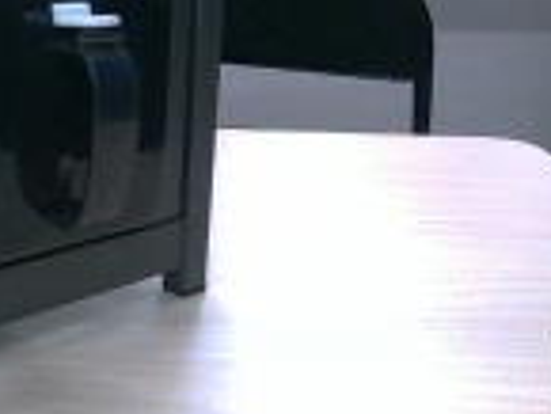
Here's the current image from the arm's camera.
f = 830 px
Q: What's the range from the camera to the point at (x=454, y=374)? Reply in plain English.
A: Roughly 10.7 inches.
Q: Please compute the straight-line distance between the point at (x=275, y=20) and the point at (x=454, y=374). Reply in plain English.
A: Estimated: 33.2 inches.
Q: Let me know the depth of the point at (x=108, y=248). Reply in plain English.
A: Close to 10.5 inches.
